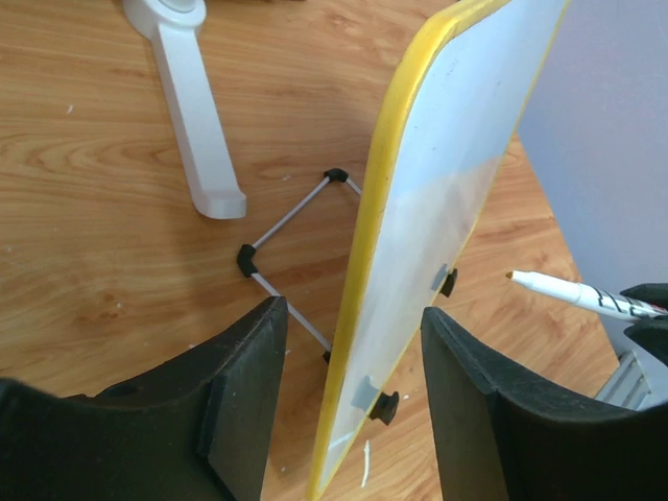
1. How far past the fingertips, in the pointing direction, is the marker at x=624, y=308? Roughly is fine.
2 cm.
2. Are you pointing at the whiteboard at x=446, y=72 closely enough that the miss is under 3.7 cm? (yes/no)
No.
3. With respect to the gripper, is the marker at x=624, y=308 located on the left or on the right?
Right.
4. What's the remaining forward stroke to the whiteboard at x=446, y=72? Roughly is fine.
3 cm.
